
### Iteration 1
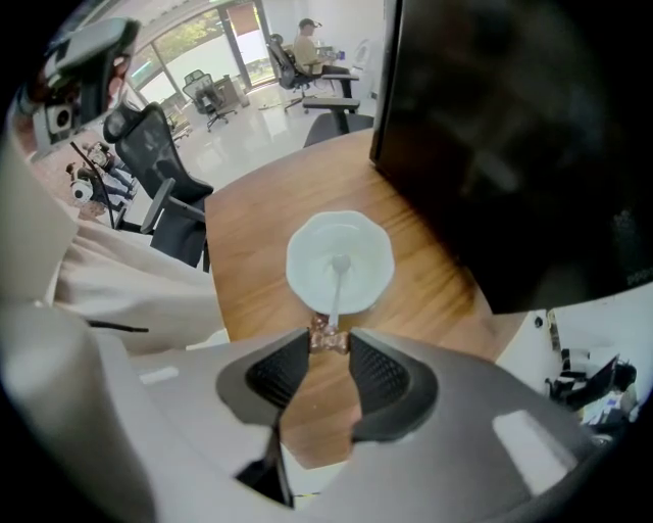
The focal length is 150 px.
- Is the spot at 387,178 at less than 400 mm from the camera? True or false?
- True
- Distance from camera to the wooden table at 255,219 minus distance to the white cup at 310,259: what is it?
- 116 mm
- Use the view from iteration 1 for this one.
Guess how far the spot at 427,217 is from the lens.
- 247 mm

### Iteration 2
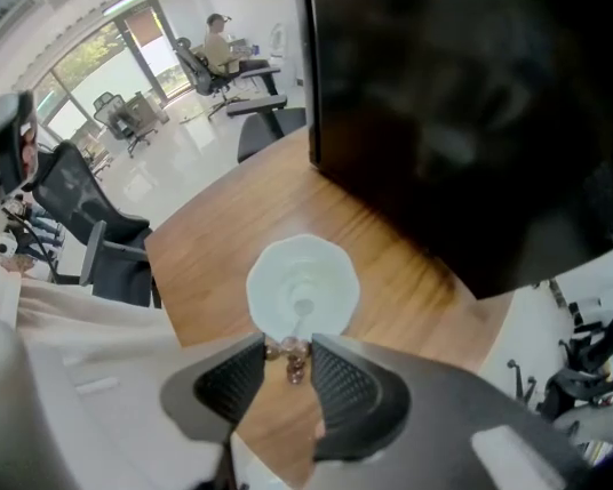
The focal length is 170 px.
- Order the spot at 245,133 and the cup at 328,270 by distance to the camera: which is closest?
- The cup at 328,270
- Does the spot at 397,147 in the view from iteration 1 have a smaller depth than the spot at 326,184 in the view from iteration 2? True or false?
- True
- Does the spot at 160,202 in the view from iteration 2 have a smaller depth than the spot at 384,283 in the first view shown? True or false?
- False
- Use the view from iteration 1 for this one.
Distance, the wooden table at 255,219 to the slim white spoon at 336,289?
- 219 mm
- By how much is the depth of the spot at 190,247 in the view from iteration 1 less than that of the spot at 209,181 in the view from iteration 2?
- 878 mm
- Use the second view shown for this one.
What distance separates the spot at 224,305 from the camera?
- 233 mm
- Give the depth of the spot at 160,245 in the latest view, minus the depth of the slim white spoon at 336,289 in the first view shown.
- 134 mm
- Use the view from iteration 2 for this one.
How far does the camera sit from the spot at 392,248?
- 259 mm
